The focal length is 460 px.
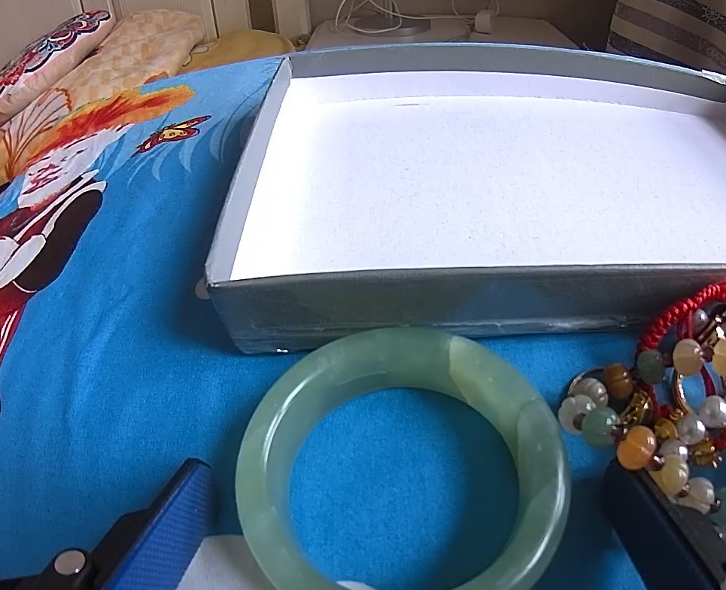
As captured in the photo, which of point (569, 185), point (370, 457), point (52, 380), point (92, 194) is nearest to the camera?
point (370, 457)

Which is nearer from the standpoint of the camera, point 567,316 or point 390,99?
point 567,316

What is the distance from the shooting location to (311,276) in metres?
0.113

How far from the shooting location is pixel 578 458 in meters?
0.108

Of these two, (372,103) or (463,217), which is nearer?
(463,217)

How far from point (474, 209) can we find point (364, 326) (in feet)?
0.248

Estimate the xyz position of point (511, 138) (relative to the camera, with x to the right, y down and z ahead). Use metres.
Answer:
(0.070, -0.077, 0.207)

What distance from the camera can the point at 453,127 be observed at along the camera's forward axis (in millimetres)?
216

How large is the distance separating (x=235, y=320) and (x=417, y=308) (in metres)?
0.050

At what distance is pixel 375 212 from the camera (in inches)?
6.95

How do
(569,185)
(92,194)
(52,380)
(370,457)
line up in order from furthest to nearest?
1. (92,194)
2. (569,185)
3. (52,380)
4. (370,457)

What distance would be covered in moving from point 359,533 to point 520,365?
66 mm

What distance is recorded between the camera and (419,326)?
122 millimetres

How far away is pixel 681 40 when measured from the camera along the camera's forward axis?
1.795ft

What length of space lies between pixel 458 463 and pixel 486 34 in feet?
2.848

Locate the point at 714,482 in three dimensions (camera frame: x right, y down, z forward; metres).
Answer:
(0.097, 0.051, 0.093)

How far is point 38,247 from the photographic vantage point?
19.4 centimetres

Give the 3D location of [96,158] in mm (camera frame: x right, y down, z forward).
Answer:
(-167, -87, 247)

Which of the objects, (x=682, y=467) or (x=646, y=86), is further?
(x=646, y=86)

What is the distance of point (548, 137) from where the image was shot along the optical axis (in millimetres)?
208

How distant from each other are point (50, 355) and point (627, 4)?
35.77 inches

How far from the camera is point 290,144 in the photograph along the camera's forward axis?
214 mm
